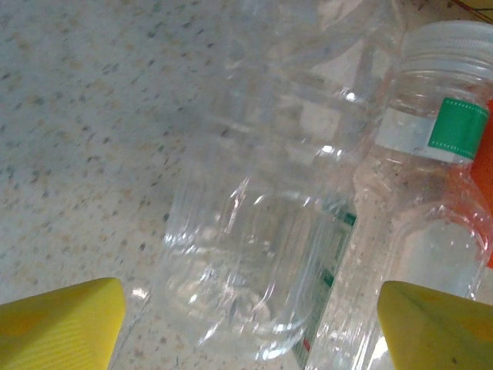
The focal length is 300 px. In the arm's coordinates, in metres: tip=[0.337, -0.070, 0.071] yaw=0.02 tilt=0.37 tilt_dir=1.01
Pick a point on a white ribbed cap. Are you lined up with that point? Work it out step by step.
White ribbed cap: pixel (454, 45)
Going straight down, the gripper lands at: (226, 233)
Error right in the image ≈ 0.079 m
Error up in the image ≈ 0.079 m
Image right, in the arm's axes = (cos(yaw), sin(yaw)) = (cos(0.02), sin(0.02)) = (1.000, 0.020)
Image up, in the arm's axes = (-sin(yaw), cos(yaw)) = (-0.020, 1.000)
Move = error right × image right + error up × image up = 0.079 × (1.000, 0.020) + 0.079 × (-0.020, 1.000) = (0.077, 0.081) m
New position = tip + move = (0.337, -0.070) + (0.077, 0.081) = (0.414, 0.011) m
Length of the move = √(0.077² + 0.081²) = 0.112 m
Lined up (within 0.02 m)? 0.112 ≥ 0.02, so no
